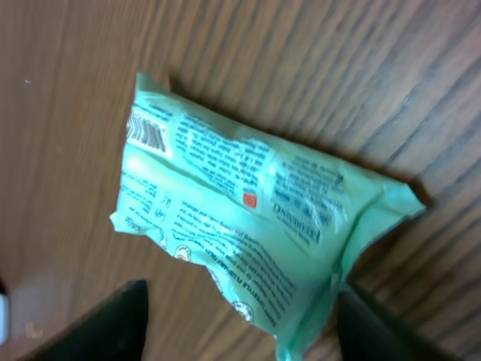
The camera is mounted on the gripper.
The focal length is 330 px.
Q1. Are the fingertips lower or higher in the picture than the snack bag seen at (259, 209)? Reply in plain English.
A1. The fingertips are lower in the picture.

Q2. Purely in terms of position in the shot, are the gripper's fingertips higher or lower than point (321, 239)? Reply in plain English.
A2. The gripper's fingertips are lower in the shot.

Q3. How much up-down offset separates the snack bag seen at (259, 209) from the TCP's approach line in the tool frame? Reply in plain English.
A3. Move 0.5 in up.

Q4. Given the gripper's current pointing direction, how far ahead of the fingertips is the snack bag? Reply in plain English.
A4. That'd be 1.1 in.

